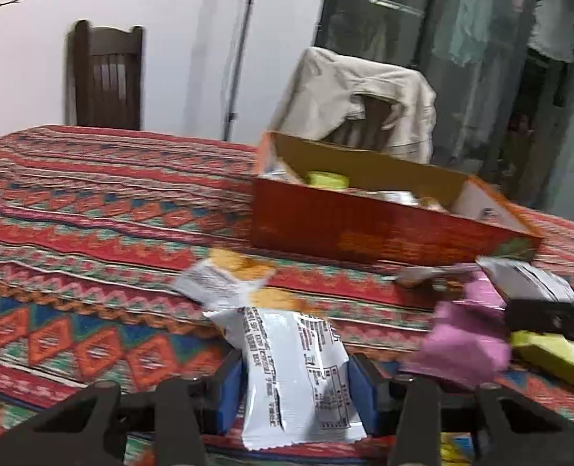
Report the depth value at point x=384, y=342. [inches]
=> Close to 10.9 inches.
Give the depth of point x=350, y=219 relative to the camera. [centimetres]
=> 36.0 centimetres from the camera.
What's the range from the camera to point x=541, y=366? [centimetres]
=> 26.9 centimetres from the camera.
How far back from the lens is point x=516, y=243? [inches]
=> Approximately 14.6 inches.
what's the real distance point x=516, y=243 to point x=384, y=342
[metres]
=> About 0.211 metres apart.
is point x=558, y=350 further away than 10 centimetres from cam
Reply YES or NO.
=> YES
